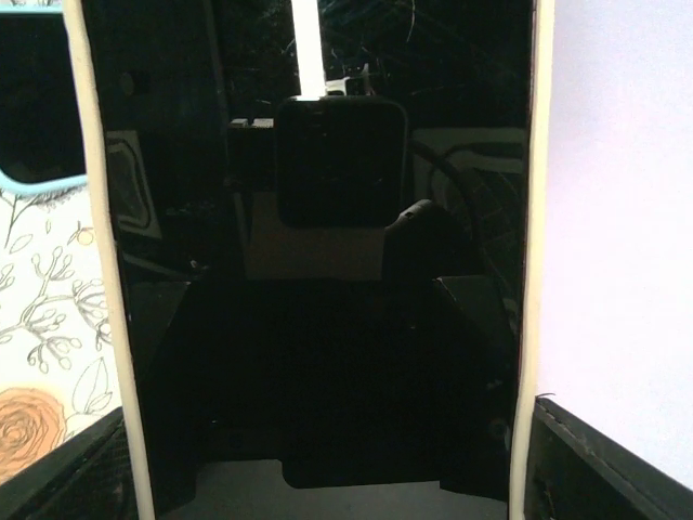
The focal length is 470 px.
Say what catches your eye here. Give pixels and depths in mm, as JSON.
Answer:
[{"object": "black-screened phone", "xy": [328, 271], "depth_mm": 88}]

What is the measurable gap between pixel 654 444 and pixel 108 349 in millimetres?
448

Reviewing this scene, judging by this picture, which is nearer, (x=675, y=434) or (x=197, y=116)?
(x=197, y=116)

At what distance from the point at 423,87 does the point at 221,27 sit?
3.4 centimetres

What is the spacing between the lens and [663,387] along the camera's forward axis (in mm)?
407

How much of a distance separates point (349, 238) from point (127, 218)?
3.8 centimetres

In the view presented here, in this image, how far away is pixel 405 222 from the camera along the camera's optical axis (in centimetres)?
8.3

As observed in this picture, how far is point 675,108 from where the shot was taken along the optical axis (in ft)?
1.264

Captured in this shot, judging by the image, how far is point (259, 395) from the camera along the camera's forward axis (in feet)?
0.290

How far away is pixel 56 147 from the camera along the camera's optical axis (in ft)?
0.636

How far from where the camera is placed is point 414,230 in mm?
83

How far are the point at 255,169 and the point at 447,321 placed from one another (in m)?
0.044

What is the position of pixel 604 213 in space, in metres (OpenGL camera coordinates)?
(0.232, 0.041, -0.429)

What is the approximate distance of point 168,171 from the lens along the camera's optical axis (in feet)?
0.255

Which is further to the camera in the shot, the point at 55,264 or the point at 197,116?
the point at 55,264

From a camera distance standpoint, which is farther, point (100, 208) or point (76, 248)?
point (76, 248)

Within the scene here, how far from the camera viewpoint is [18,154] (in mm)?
184

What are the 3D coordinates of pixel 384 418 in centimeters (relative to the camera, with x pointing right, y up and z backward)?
(0.7, -3.0, -8.8)
